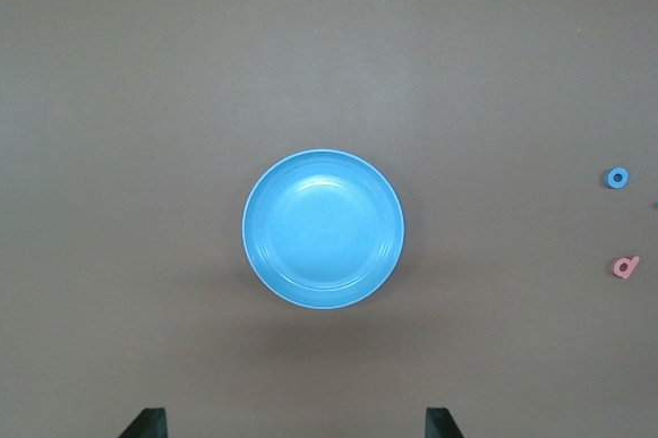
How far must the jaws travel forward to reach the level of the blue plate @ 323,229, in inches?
15.5 in

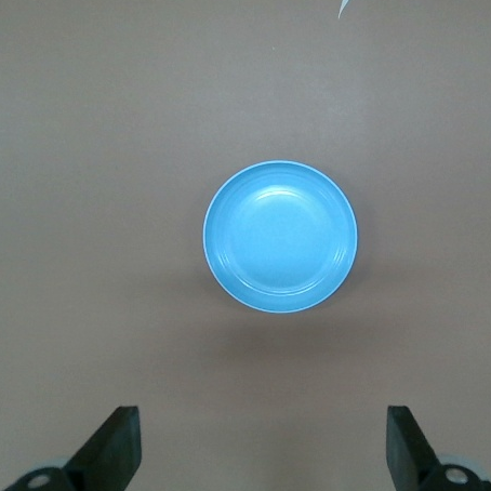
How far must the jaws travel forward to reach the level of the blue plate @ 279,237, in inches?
15.5 in

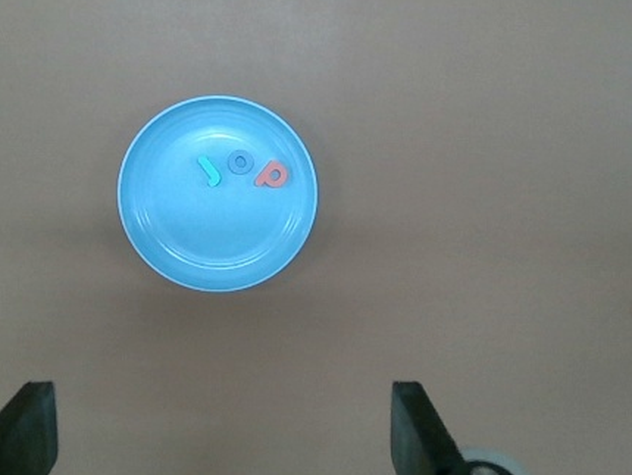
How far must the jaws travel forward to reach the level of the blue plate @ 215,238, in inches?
16.5 in

